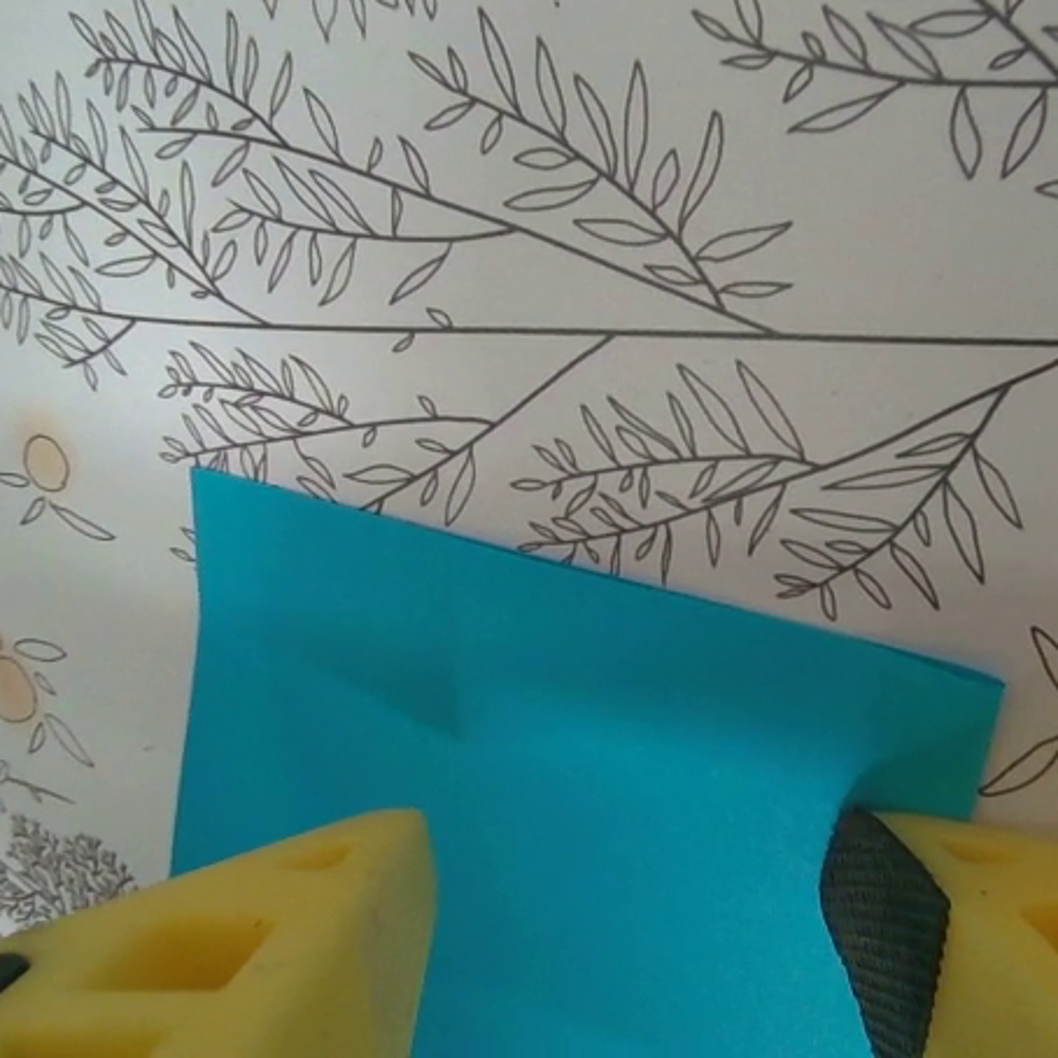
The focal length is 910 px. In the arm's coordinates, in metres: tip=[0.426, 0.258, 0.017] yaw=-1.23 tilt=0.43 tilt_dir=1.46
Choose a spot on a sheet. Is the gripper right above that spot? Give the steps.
Sheet: at (588, 756)
Spot straight below the gripper: (671, 815)
Gap right in the picture ≈ -0.010 m
Gap up in the picture ≈ 0.006 m
Picture right, in the arm's axes = (cos(yaw), sin(yaw)) = (cos(-1.23), sin(-1.23)) = (0.334, -0.942)
Picture up, in the arm's axes = (-sin(yaw), cos(yaw)) = (0.942, 0.334)
Move = gap right × picture right + gap up × picture up = -0.010 × (0.334, -0.942) + 0.006 × (0.942, 0.334) = (0.002, 0.011) m
Target = tip + move = (0.426, 0.258) + (0.002, 0.011) = (0.428, 0.269) m
Length of the move = √(0.002² + 0.011²) = 0.011 m
Lined up (within 0.02 m)? 0.011 < 0.02, so yes
